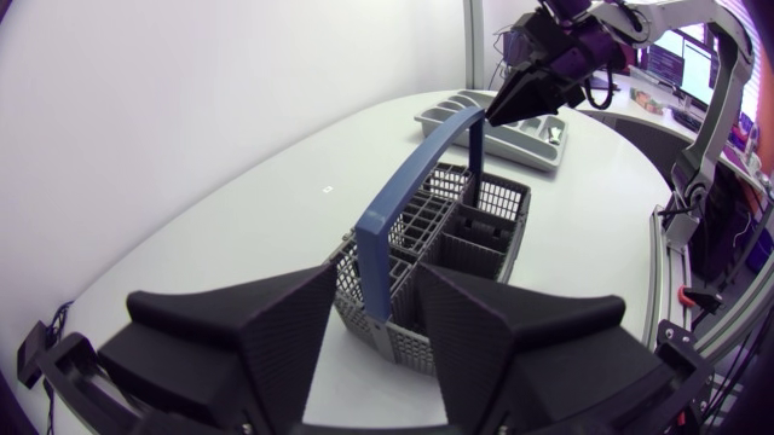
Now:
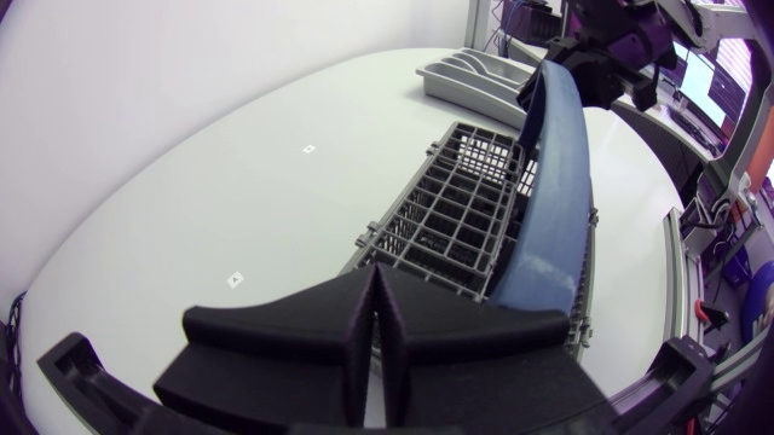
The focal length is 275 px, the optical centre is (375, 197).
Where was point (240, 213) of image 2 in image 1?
[274, 238]
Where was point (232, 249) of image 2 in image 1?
[268, 263]
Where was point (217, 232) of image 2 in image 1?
[256, 252]
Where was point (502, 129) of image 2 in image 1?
[490, 161]
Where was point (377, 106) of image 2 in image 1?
[383, 151]
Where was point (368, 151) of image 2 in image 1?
[373, 189]
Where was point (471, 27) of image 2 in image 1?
[469, 67]
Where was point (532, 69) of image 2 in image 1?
hidden
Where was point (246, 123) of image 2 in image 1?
[276, 170]
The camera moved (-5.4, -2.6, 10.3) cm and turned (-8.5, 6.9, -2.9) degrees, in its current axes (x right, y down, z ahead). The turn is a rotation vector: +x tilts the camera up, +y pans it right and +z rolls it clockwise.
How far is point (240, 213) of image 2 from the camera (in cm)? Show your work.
Match in image 1: (274, 238)
Lens distortion: too large to triangulate
Estimated depth ≈ 33.0 cm
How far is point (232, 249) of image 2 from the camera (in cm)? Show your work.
Match in image 1: (268, 263)
Lens distortion: too large to triangulate
Estimated depth ≈ 29.1 cm
